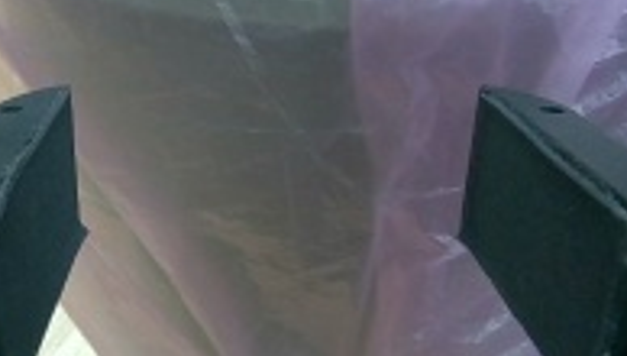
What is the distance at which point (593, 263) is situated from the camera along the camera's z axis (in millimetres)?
81

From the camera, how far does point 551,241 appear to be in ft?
0.289

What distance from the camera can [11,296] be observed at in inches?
2.96

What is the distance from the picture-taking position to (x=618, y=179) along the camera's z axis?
0.266 ft

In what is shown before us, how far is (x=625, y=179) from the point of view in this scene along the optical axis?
8.1 centimetres

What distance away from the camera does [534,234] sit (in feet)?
0.299

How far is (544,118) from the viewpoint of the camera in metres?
0.093

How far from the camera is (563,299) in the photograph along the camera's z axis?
8.7cm
